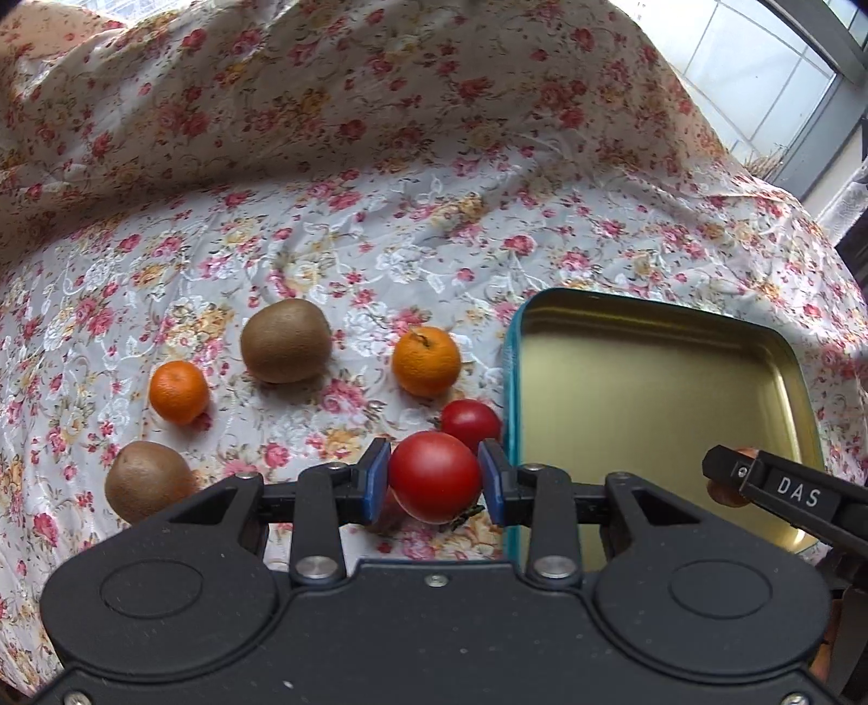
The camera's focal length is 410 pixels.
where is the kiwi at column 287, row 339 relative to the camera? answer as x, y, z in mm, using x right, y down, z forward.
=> (-86, -8, 220)
